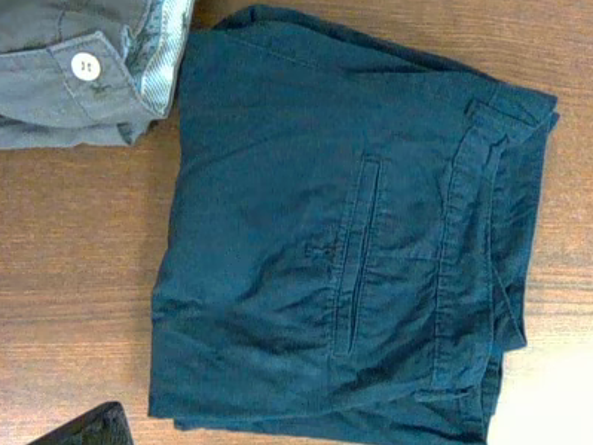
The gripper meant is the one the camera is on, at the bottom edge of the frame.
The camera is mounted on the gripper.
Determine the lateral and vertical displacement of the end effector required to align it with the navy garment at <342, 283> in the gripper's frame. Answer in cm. Go 1.7 cm left and 8.8 cm down.
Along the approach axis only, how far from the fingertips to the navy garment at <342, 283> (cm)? That'd be 21.4 cm.
